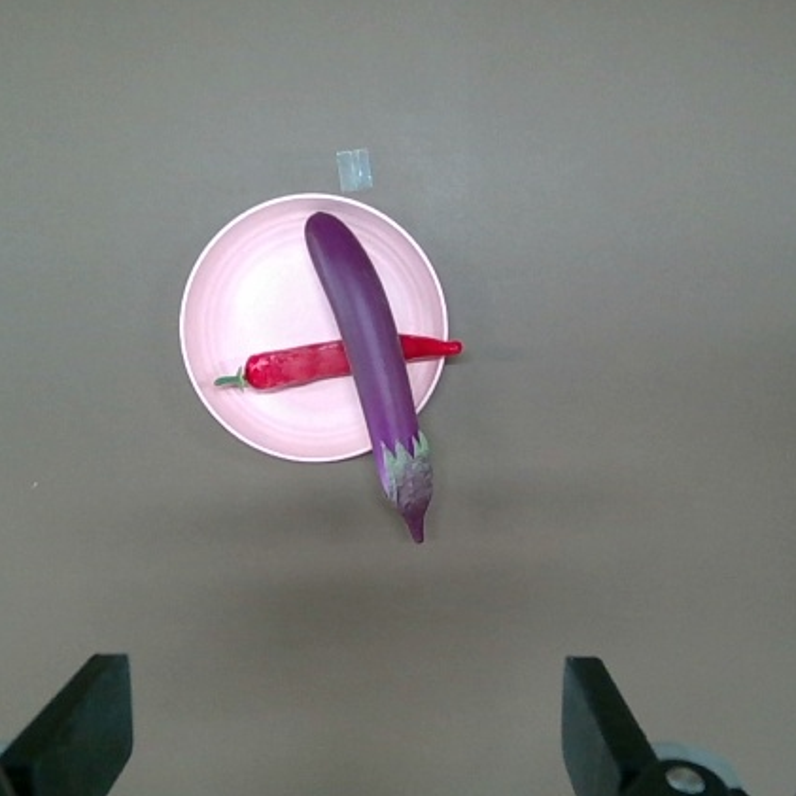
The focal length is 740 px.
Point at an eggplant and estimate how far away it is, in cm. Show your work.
Location: (348, 278)
Edge pixels: (329, 215), (423, 516)
Size in the image = √((423 − 329)² + (516 − 215)²) = 315 px
Physical size ≈ 22.8 cm
Distance = focal length × physical size ÷ size in the image = 740 × 22.8 ÷ 315 = 53.6 cm
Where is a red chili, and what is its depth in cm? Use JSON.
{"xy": [295, 367], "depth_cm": 54.8}
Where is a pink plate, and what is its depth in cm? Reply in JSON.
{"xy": [252, 294], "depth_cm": 55.6}
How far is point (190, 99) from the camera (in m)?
0.543
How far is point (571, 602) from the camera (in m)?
0.590
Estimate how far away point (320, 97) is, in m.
0.544
